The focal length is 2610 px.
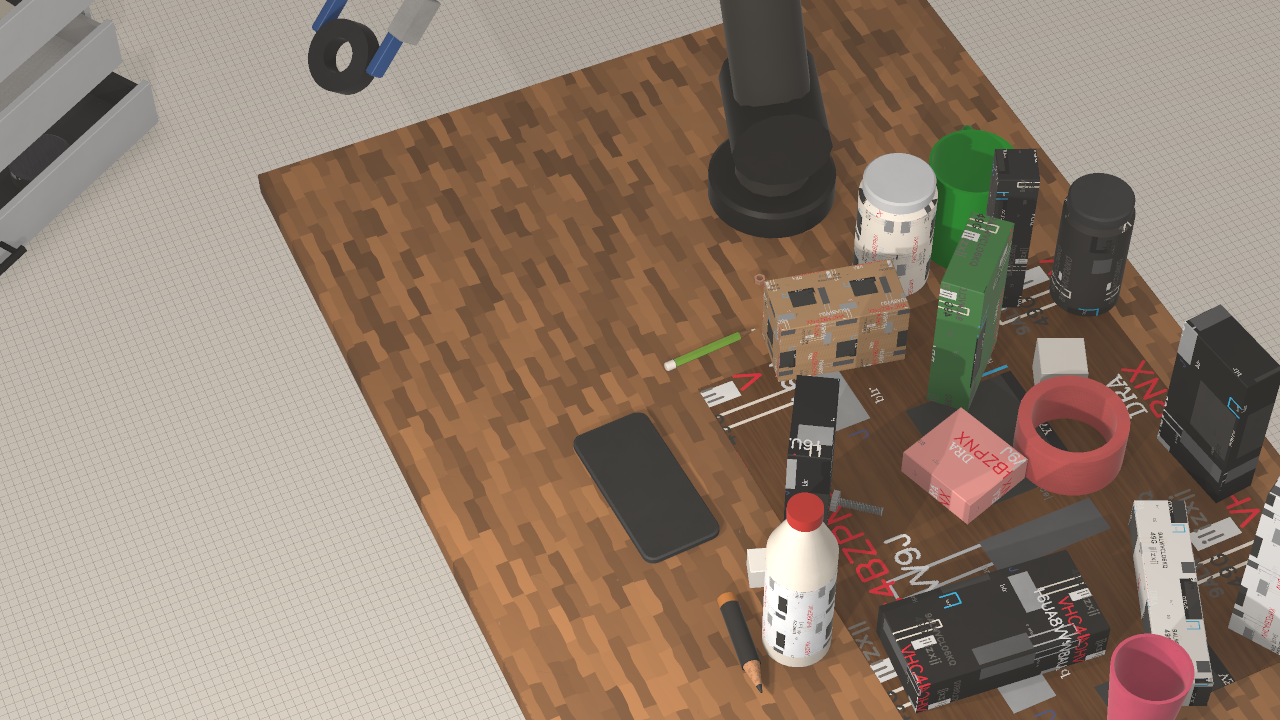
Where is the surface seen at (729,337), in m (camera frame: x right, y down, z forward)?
(0.084, -0.021, 2.444)

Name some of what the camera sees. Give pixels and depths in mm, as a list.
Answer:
- box [1016, 209]: 2367 mm

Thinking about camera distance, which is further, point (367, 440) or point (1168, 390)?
point (367, 440)

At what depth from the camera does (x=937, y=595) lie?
221.6cm

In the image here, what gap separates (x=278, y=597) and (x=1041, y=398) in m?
1.08

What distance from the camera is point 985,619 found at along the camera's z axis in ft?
7.22

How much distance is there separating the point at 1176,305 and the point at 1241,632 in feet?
3.74

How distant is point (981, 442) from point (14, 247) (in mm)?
1534

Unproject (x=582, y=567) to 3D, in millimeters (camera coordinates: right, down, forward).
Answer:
(-50, 182, 2289)

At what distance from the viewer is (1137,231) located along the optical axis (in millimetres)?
3401

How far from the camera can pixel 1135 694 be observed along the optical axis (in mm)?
2167

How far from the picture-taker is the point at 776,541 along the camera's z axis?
83.59 inches

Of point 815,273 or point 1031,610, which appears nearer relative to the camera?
point 1031,610

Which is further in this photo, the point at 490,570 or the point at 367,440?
the point at 367,440

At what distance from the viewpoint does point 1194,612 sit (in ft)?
7.25

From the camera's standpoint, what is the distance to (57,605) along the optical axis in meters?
3.04

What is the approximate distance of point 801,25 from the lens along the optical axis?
2.38 metres

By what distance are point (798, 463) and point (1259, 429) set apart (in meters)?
0.42
